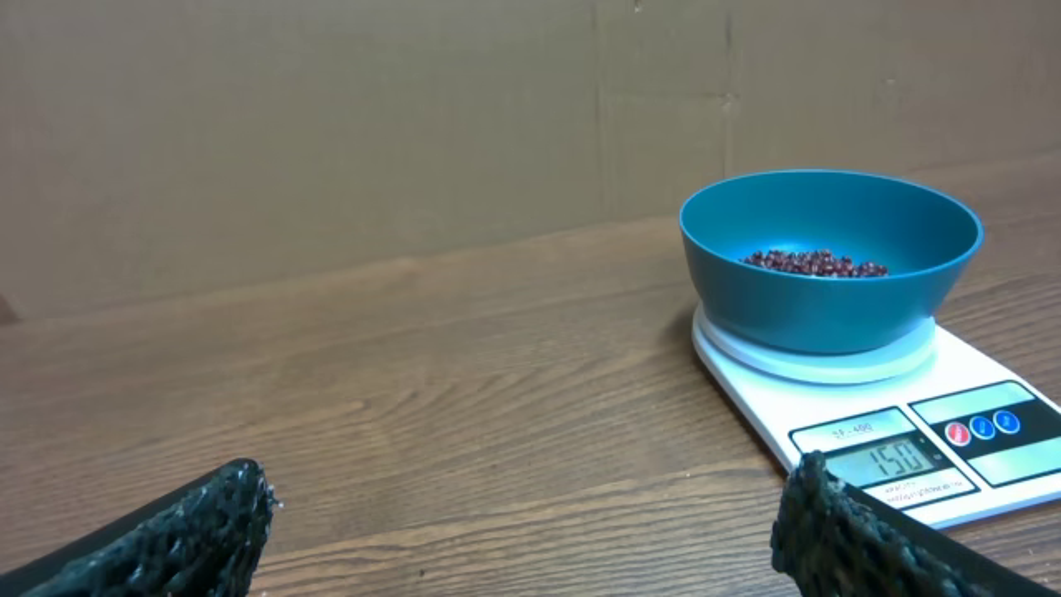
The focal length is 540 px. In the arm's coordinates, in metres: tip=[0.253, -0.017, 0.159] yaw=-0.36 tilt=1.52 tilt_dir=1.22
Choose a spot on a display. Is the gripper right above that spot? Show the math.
Display: at (892, 460)
Going straight down, the gripper lands: below the image
Offset right in the image ≈ 0.169 m
Offset up in the image ≈ 0.133 m
Image right, in the arm's axes = (cos(yaw), sin(yaw)) = (cos(-0.36), sin(-0.36)) = (0.936, -0.352)
Image up, in the arm's axes = (-sin(yaw), cos(yaw)) = (0.352, 0.936)
Move = offset right × image right + offset up × image up = 0.169 × (0.936, -0.352) + 0.133 × (0.352, 0.936) = (0.205, 0.065) m
New position = tip + move = (0.253, -0.017) + (0.205, 0.065) = (0.458, 0.048) m
Distance to move = √(0.205² + 0.065²) = 0.215 m
Lined up (within 0.02 m)? 0.215 ≥ 0.02, so no
